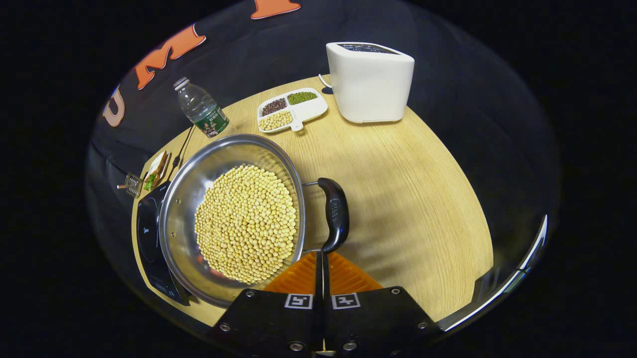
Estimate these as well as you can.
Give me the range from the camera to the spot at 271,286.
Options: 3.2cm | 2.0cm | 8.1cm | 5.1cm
8.1cm
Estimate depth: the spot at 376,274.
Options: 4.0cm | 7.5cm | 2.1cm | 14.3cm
14.3cm
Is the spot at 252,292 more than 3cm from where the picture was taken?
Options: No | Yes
Yes
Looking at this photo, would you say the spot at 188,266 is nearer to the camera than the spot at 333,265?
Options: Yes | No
No
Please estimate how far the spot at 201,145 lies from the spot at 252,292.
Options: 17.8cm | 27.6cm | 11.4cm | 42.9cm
42.9cm
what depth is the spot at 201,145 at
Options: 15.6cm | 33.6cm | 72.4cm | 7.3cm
33.6cm
